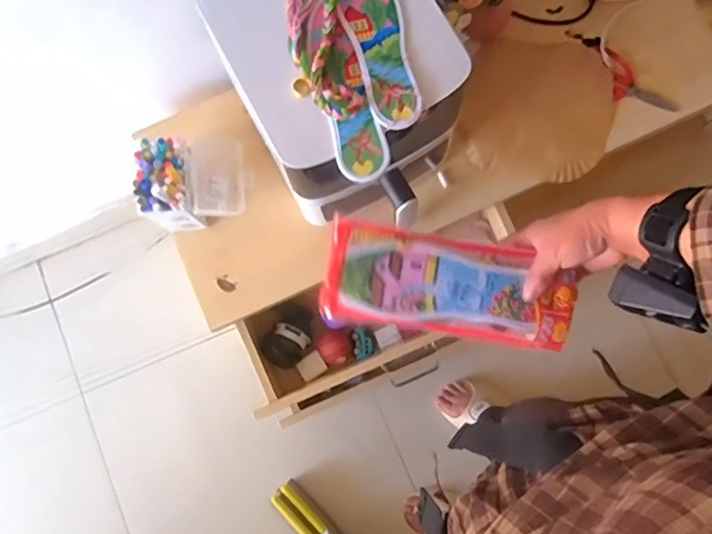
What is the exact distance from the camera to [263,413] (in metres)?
0.937

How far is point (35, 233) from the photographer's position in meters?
1.314

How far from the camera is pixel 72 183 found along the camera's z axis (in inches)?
49.70

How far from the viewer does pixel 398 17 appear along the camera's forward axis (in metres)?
0.637

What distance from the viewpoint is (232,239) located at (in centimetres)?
90.3

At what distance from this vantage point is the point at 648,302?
426 millimetres

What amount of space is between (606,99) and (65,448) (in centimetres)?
151.4

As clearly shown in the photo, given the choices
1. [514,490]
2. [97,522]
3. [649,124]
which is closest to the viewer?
[514,490]

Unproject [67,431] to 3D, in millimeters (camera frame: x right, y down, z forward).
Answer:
(-767, 439, 1520)

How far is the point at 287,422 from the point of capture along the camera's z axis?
107.3 cm

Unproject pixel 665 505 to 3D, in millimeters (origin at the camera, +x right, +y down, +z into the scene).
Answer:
(118, 91, 218)

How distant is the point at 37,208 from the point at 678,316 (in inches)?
51.31

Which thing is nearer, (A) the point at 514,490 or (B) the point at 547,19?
(A) the point at 514,490

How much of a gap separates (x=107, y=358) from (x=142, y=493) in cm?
31.5

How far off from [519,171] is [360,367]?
0.422 m

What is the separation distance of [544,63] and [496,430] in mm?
661

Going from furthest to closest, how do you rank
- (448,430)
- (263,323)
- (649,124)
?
1. (448,430)
2. (263,323)
3. (649,124)

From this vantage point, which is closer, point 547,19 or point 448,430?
point 547,19

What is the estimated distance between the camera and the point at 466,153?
891 millimetres

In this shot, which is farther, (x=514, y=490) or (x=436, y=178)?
(x=436, y=178)

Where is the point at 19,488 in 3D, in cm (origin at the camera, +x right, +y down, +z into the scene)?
(-84.3, 55.5, 143.0)

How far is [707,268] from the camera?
374 millimetres

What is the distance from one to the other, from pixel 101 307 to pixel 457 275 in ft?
3.478
